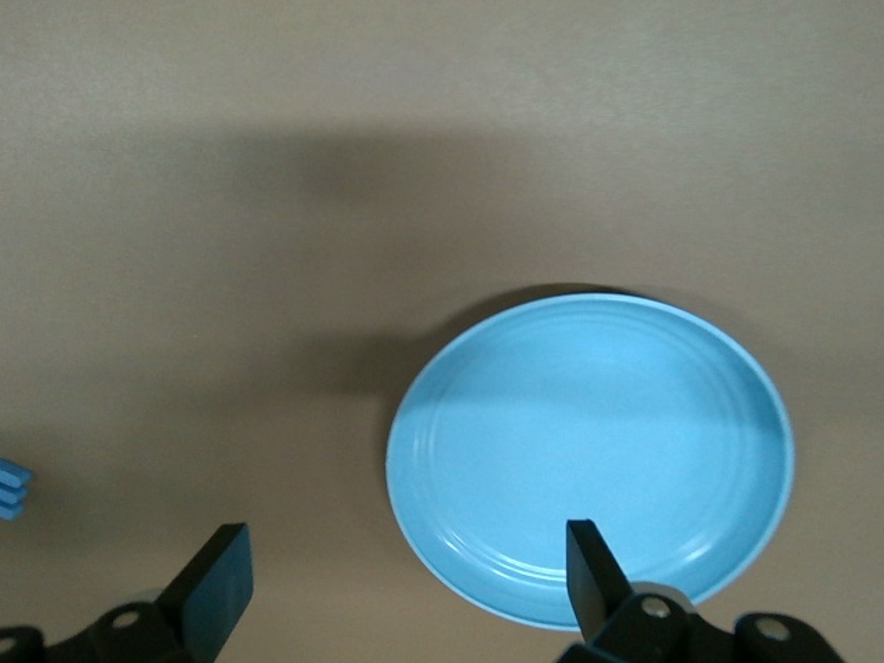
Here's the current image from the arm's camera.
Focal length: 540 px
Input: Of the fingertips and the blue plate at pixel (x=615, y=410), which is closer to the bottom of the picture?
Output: the fingertips
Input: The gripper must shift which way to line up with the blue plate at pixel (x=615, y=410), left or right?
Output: right
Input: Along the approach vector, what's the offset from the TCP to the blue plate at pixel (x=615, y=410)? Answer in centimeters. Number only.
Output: 10.6
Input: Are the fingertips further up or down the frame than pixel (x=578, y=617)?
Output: up
